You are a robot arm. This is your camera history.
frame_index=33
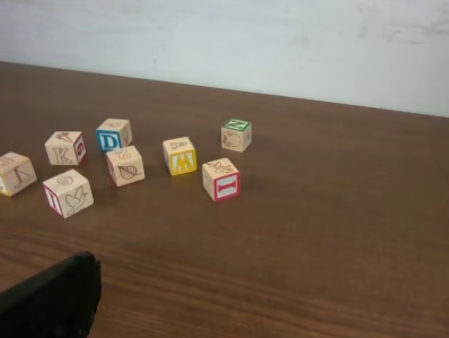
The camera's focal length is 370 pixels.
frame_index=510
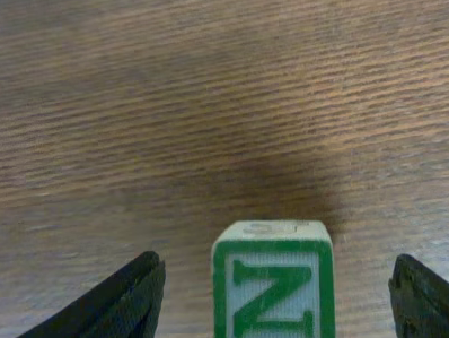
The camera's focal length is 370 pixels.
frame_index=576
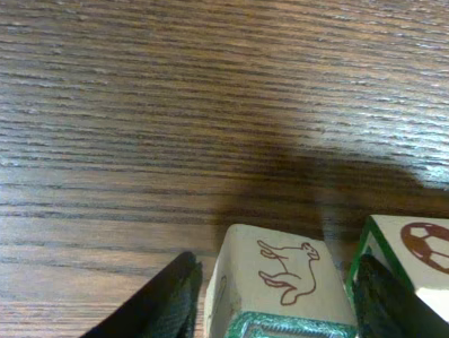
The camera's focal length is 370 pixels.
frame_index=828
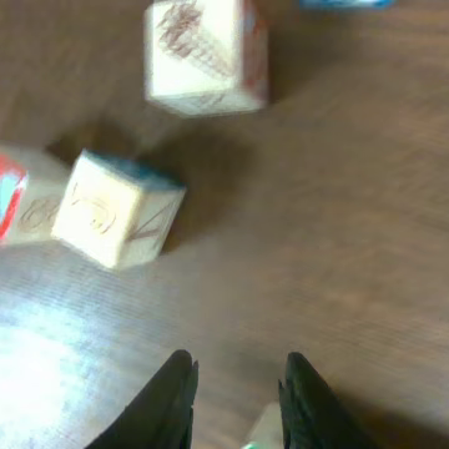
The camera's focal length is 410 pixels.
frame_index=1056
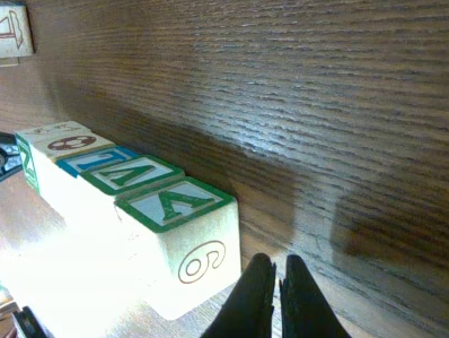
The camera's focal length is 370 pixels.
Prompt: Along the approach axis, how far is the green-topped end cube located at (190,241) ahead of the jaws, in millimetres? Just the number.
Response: 13

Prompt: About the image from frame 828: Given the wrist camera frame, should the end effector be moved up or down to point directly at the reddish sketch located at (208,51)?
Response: up

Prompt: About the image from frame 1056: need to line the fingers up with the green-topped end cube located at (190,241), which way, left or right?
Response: left

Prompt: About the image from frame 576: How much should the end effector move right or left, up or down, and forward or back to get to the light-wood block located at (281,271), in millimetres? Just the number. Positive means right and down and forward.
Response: +2, -5, -5

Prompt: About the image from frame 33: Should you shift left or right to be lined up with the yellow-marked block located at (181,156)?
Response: left

